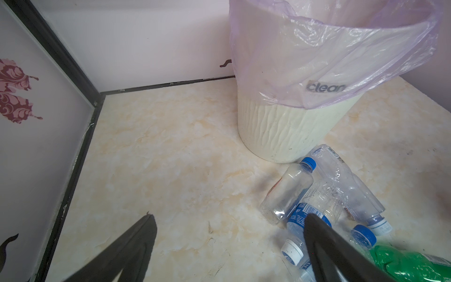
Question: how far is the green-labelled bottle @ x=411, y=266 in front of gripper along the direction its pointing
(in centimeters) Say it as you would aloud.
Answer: Seven centimetres.

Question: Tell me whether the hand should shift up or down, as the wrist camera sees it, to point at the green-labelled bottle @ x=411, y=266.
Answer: Down.

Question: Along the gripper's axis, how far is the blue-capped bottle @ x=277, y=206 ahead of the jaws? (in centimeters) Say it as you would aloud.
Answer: Fourteen centimetres.

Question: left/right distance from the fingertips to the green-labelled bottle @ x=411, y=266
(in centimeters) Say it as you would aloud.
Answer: Right: twenty-eight centimetres.

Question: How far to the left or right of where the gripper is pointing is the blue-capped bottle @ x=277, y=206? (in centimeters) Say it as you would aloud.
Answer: Right: ten centimetres.

